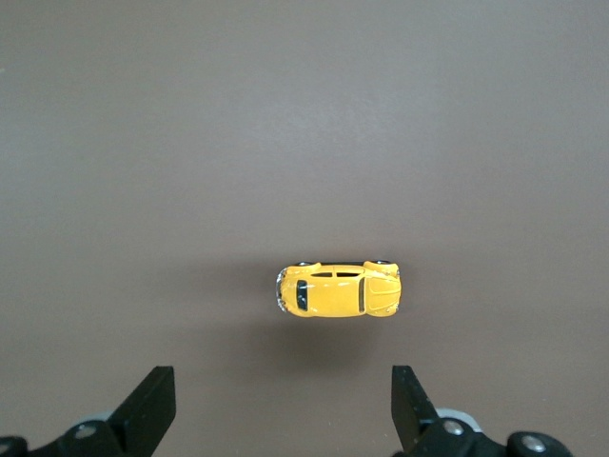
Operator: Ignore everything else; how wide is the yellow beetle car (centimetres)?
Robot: It's about 4.7 cm across.
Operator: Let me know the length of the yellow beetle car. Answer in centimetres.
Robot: It measures roughly 10.9 cm.
